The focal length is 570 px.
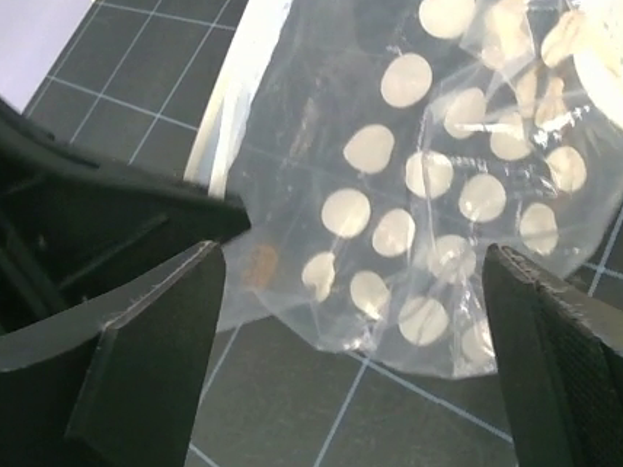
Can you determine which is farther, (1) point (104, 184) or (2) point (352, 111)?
(2) point (352, 111)

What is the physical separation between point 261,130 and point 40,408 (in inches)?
7.98

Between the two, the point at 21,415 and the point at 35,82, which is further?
the point at 35,82

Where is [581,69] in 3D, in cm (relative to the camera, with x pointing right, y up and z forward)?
(13.5, 8.2, 26.9)

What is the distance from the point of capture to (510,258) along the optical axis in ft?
0.441

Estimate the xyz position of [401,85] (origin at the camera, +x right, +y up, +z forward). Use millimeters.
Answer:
(38, 62, 233)

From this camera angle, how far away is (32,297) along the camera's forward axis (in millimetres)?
204

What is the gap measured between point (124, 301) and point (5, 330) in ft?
0.384

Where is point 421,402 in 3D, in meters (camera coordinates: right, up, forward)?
(0.066, -0.100, 0.343)

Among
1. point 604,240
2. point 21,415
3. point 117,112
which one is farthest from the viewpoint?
point 117,112

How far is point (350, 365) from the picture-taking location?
374mm

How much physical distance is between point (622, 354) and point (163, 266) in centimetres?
9.0

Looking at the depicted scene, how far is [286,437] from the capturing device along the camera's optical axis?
0.380m

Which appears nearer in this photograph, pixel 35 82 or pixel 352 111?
pixel 352 111

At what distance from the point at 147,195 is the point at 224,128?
6.2 centimetres

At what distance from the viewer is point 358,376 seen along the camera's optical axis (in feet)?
1.210

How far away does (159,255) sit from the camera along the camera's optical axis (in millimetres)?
234

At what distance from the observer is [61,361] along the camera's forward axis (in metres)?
0.077

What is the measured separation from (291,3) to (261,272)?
0.427 feet

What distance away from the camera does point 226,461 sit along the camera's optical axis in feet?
1.298

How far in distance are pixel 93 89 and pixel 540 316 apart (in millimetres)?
617

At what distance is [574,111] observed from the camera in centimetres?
26.7

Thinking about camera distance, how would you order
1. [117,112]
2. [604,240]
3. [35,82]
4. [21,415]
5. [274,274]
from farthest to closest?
[35,82]
[117,112]
[604,240]
[274,274]
[21,415]
